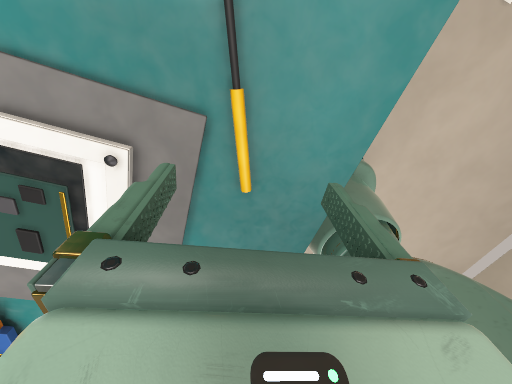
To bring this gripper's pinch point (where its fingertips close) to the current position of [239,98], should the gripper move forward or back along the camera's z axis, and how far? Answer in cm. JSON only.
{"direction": "forward", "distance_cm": 10.8}

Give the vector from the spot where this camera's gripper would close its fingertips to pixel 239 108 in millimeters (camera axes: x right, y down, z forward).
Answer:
(-20, -104, 114)

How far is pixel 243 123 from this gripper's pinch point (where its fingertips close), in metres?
0.15

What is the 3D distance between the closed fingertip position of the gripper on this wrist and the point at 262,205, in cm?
21.8

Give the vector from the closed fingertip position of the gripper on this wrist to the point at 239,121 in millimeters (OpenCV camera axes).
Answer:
(-20, -89, 121)

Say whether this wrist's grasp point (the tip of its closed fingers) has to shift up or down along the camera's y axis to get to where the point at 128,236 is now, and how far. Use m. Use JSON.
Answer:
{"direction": "down", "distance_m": 0.023}

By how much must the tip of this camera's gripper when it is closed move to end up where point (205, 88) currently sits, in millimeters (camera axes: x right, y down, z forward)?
(-64, -130, 115)

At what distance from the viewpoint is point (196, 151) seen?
0.985ft

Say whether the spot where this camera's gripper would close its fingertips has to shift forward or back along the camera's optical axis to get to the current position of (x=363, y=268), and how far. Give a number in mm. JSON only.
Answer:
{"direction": "back", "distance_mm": 86}

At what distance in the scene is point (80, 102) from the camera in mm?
259

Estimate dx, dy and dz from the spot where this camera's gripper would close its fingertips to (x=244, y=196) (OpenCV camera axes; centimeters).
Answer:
(-1.8, 1.3, 20.4)

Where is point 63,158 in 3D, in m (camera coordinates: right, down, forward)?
(-0.265, -0.046, 0.282)

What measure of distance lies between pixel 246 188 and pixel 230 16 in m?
0.21

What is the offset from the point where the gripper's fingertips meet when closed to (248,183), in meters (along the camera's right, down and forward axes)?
(-0.010, -0.009, 0.173)

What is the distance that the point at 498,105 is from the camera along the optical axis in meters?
1.04

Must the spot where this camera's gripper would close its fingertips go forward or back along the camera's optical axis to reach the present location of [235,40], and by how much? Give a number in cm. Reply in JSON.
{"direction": "forward", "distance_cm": 8.1}

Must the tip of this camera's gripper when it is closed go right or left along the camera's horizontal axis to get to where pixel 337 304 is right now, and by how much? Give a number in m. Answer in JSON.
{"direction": "right", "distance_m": 0.023}

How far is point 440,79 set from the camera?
0.97 meters
